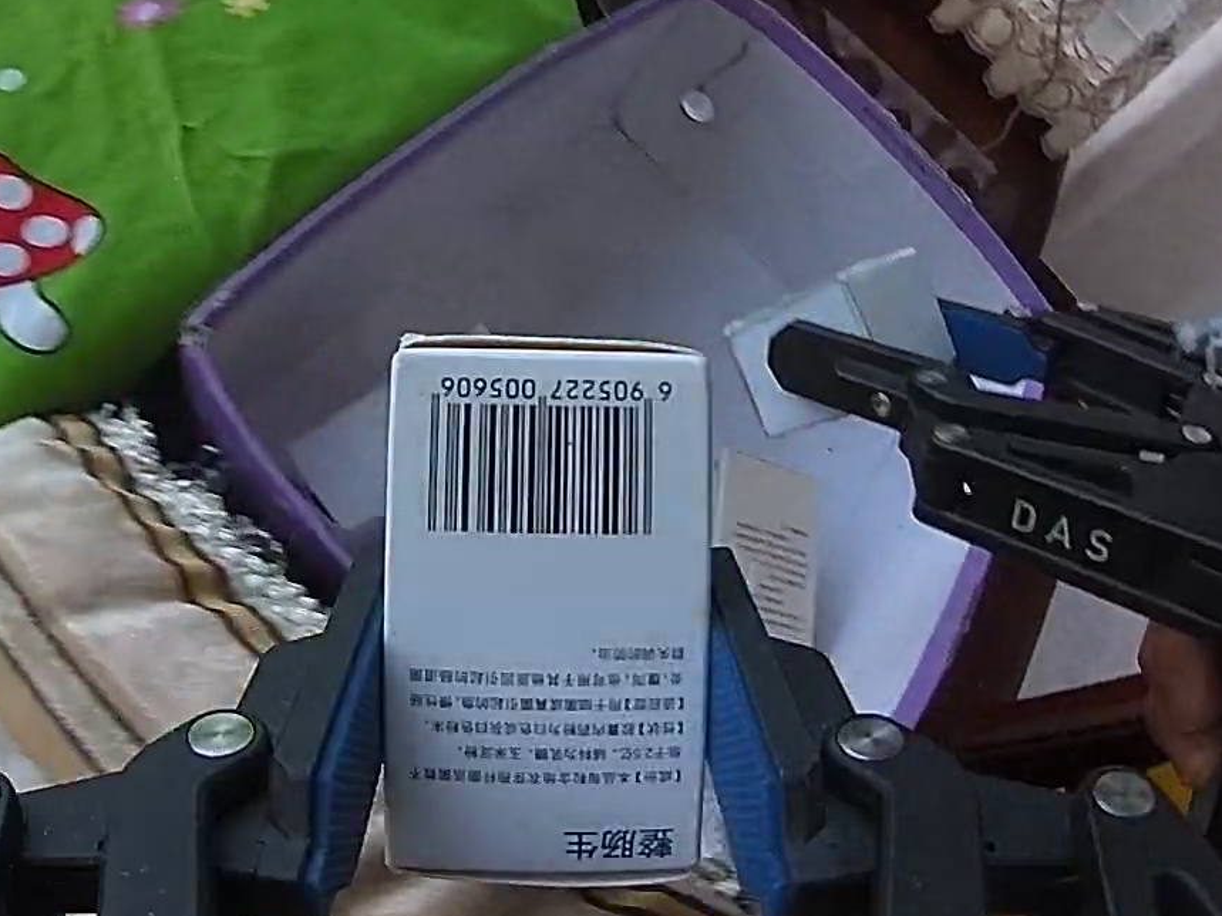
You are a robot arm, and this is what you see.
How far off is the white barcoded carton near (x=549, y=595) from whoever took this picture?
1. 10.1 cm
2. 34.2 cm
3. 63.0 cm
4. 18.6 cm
1. 10.1 cm
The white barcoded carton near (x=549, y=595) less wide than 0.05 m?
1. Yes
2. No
1. Yes
